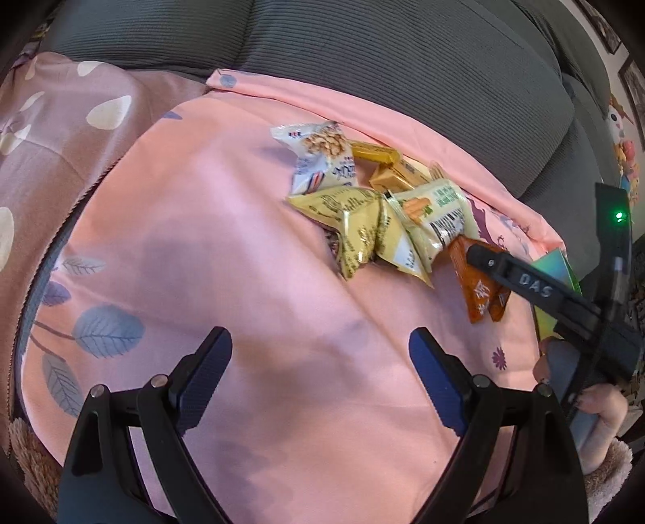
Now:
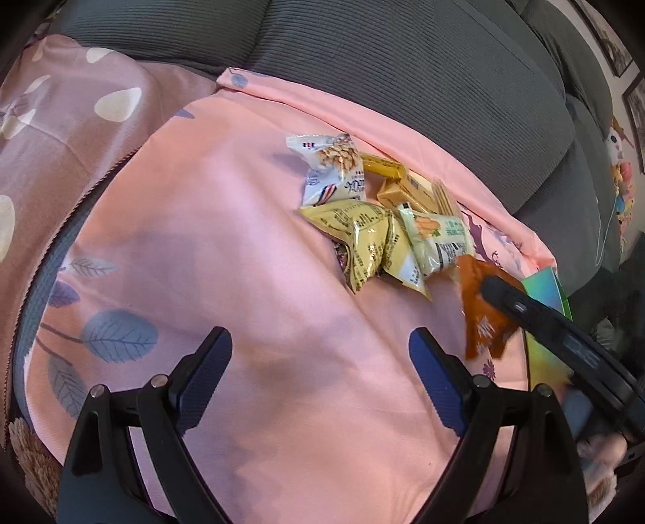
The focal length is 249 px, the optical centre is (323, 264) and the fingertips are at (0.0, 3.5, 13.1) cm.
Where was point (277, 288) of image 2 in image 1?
[269, 280]
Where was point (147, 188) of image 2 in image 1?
[136, 188]
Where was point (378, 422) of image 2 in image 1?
[380, 418]
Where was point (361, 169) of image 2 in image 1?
[350, 155]
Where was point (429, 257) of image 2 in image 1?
[428, 240]
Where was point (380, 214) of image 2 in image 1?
[369, 197]
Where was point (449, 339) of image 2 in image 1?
[452, 325]
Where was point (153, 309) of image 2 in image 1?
[141, 304]
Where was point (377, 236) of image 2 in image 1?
[367, 219]
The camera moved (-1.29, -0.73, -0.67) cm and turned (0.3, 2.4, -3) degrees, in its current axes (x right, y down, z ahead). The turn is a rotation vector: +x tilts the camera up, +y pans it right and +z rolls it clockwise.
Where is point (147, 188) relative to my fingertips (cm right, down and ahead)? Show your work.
Same point in image 1: (136, 188)
Lens distortion: too large to triangulate
Estimated depth ≈ 13.5 cm
Right of the camera ≈ -12.2 cm
Down from the camera ≈ -5.3 cm
From the fingertips = (right, down, depth) − fingertips = (-12.2, -5.3, 13.5) − (0.0, 3.5, 13.1) = (-12.2, -8.8, 0.4) cm
Would the fingertips close on that exact spot? no
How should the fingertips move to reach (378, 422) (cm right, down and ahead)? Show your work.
Same point in image 1: (380, 418)
Lens distortion: too large to triangulate
Estimated depth ≈ 13.1 cm
Right of the camera ≈ 3.5 cm
Down from the camera ≈ 10.0 cm
From the fingertips = (right, down, depth) − fingertips = (3.5, 10.0, 13.1) − (0.0, 3.5, 13.1) = (3.5, 6.5, 0.0) cm
Would the fingertips close on that exact spot? no
